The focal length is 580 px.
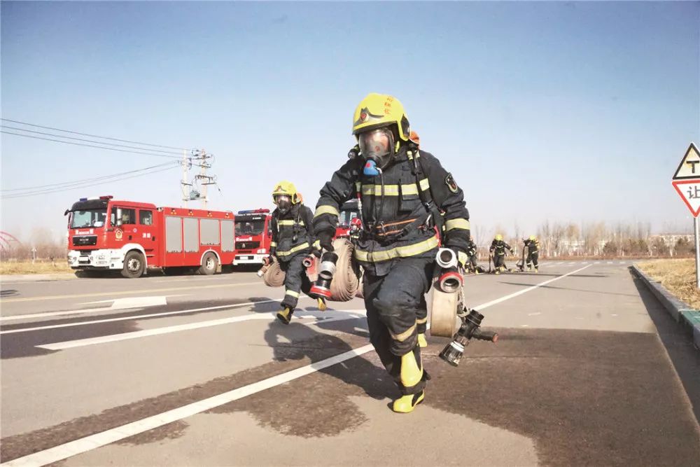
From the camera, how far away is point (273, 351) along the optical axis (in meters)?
6.11

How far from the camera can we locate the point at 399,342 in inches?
157

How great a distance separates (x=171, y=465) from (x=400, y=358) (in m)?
1.76

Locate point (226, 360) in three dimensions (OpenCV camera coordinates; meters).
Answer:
(-1.19, 1.23, 5.62)

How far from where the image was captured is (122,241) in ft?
72.7

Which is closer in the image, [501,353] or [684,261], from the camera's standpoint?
[501,353]

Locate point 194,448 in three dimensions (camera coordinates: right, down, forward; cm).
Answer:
(-86, 119, 322)

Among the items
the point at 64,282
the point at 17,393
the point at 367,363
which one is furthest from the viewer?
the point at 64,282

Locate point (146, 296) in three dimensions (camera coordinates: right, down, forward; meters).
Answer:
(-4.31, 1.33, 12.34)

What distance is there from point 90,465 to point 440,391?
8.50 ft

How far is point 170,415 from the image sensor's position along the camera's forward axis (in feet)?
12.5

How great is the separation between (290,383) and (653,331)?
5641mm

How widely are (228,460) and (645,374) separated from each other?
153 inches

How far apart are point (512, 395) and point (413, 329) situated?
3.48 feet

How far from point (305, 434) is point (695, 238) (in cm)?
1219

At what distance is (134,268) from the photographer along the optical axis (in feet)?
73.8

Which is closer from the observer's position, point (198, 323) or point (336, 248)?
point (336, 248)

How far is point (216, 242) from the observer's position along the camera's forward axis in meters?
27.8

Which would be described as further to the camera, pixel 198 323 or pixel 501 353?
pixel 198 323

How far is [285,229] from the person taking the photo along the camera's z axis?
8430mm

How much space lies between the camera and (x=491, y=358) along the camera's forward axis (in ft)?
19.1

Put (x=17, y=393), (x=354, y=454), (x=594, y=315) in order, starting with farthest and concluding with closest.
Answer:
(x=594, y=315)
(x=17, y=393)
(x=354, y=454)

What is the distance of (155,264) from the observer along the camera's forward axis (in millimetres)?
24016
